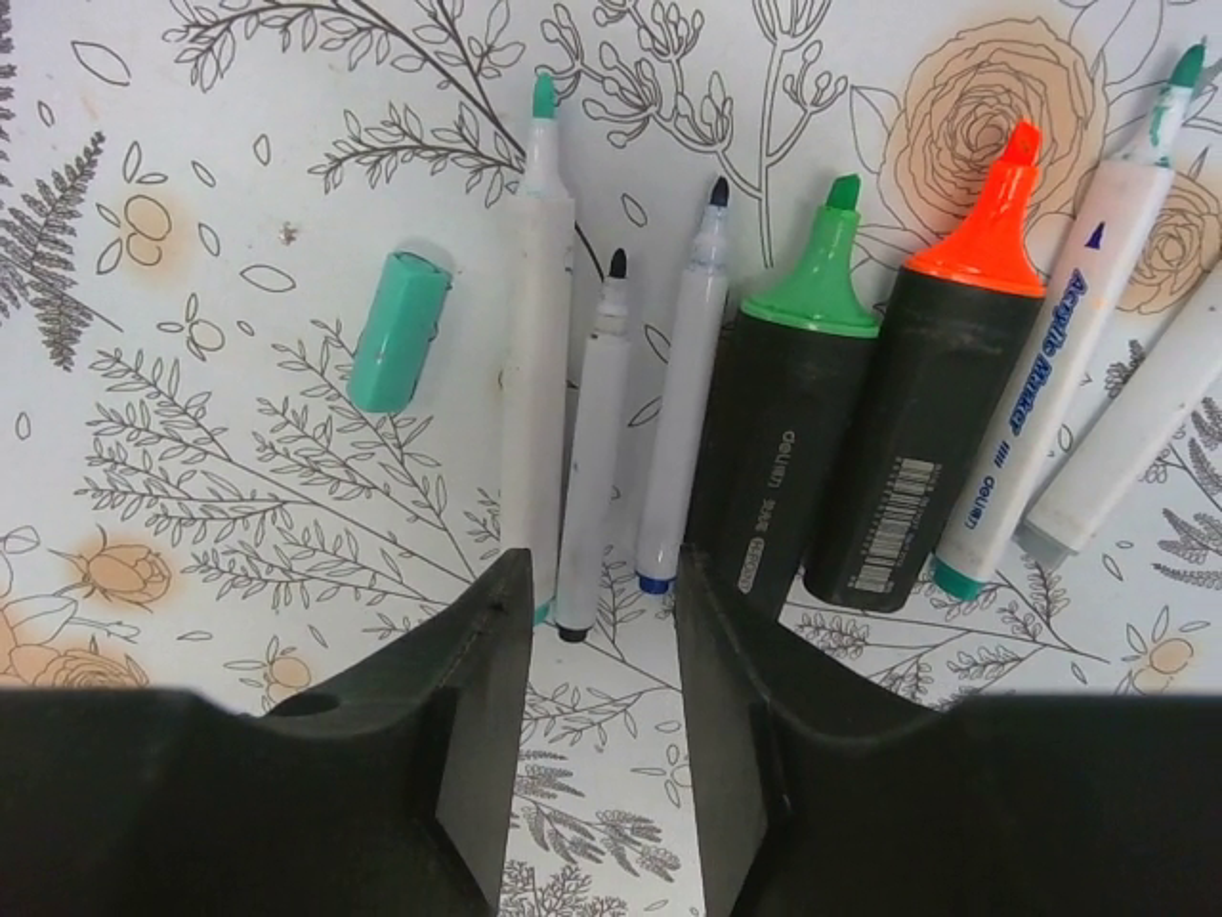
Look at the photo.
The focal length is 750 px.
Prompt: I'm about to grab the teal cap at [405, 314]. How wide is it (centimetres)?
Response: The teal cap at [405, 314]: about 1.3 centimetres.

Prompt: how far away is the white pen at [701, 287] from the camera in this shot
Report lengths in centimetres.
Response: 14.3 centimetres or so.

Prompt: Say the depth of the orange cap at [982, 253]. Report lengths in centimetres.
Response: Approximately 13.4 centimetres.

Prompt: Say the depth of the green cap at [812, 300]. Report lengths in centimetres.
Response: Around 13.8 centimetres.

